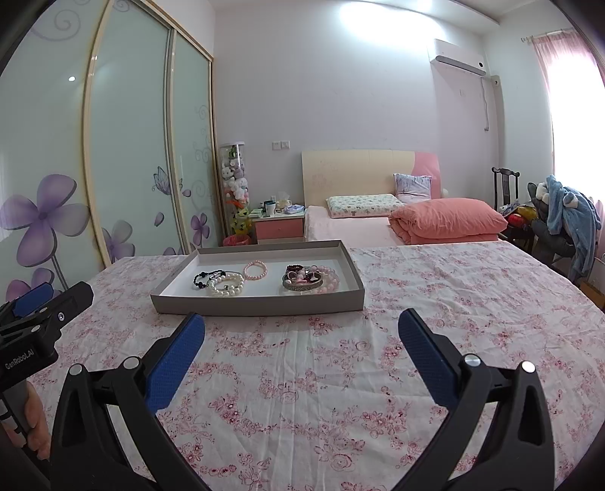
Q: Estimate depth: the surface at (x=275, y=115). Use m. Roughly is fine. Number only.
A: 2.0
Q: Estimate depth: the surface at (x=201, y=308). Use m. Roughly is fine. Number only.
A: 0.3
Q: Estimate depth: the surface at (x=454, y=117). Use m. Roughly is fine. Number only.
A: 1.9
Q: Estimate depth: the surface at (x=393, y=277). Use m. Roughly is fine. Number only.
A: 0.4
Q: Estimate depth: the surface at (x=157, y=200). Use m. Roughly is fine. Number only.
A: 1.3
